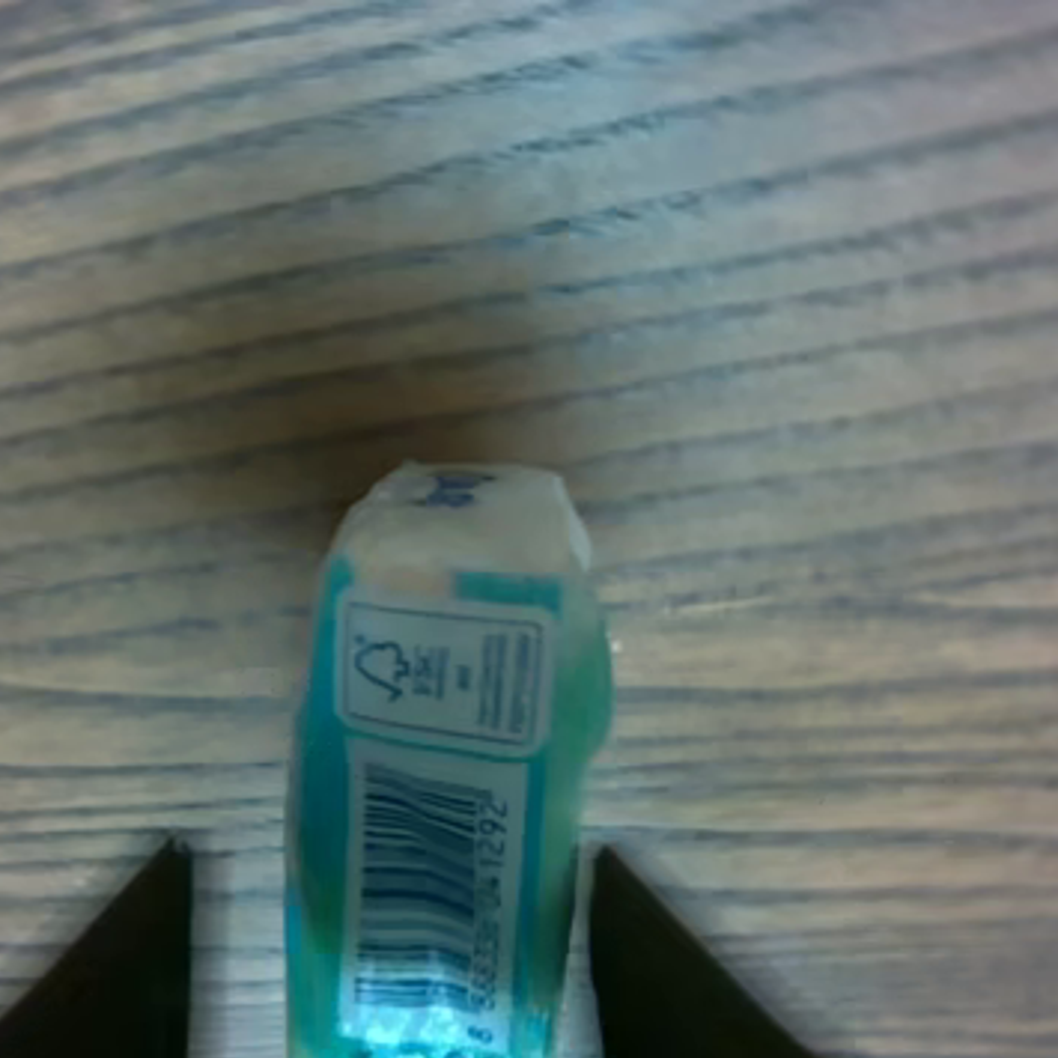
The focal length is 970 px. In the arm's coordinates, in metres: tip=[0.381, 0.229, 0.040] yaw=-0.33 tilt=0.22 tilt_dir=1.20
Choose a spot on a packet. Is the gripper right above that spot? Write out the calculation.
Packet: at (457, 713)
Spot straight below the gripper: (415, 885)
Gap right in the picture ≈ 0.003 m
Gap up in the picture ≈ 0.023 m
Picture right, in the arm's axes = (cos(yaw), sin(yaw)) = (cos(-0.33), sin(-0.33)) = (0.946, -0.324)
Picture up, in the arm's axes = (-sin(yaw), cos(yaw)) = (0.324, 0.946)
Move = gap right × picture right + gap up × picture up = 0.003 × (0.946, -0.324) + 0.023 × (0.324, 0.946) = (0.010, 0.021) m
Target = tip + move = (0.381, 0.229) + (0.010, 0.021) = (0.391, 0.250) m
Length of the move = √(0.010² + 0.021²) = 0.023 m
Lined up (within 0.02 m)? 0.023 ≥ 0.02, so no
